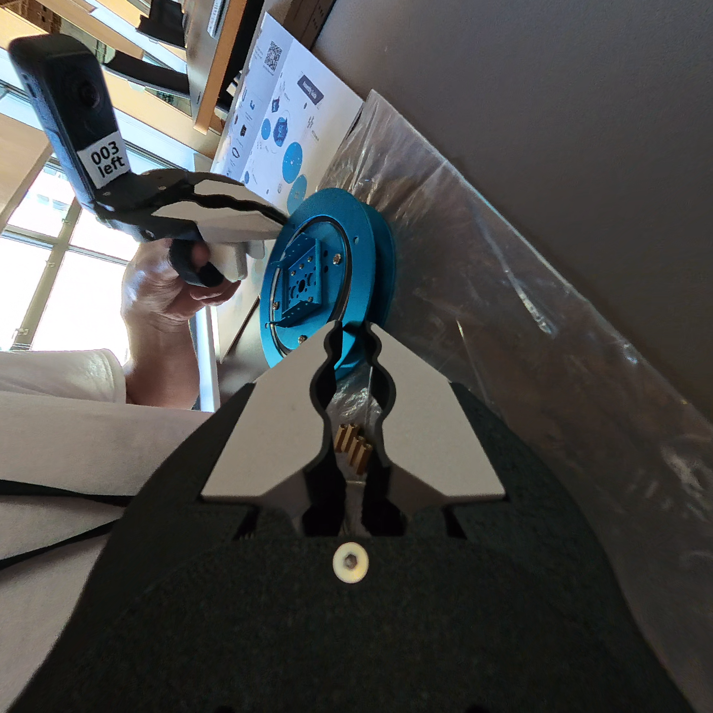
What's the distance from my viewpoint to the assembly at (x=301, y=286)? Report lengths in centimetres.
18.9cm from the camera.
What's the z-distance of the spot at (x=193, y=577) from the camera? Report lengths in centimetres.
I'd estimate 4.8cm.
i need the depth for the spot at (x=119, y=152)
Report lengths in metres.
0.239m from the camera.
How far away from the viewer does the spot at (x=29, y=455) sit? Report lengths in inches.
Around 9.9in.
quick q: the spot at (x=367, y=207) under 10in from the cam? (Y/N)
Y
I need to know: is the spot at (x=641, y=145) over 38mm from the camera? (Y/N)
Y
